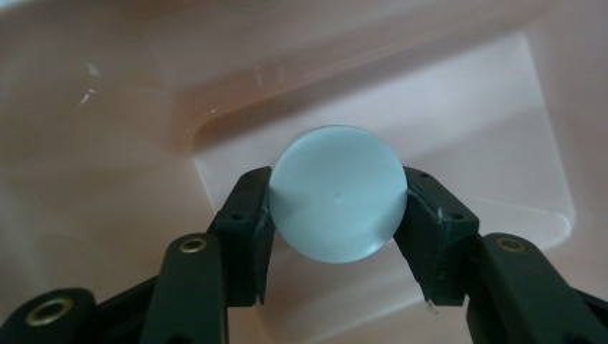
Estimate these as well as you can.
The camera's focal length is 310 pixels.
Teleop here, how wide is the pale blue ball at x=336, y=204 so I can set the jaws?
3.8 cm
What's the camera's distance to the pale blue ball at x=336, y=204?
8.5 cm
